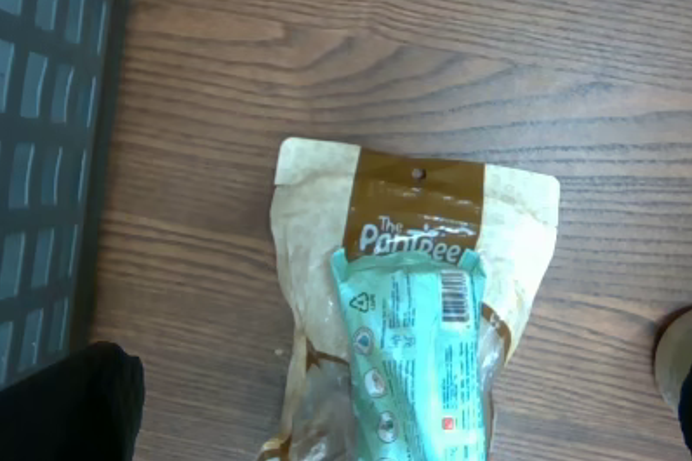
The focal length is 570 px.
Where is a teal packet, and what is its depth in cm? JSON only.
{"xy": [409, 294], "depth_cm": 26.6}
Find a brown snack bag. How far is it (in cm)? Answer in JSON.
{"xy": [371, 202], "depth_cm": 29.2}
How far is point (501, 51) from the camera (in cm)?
31.5
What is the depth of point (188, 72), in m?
0.318
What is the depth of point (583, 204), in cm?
31.3
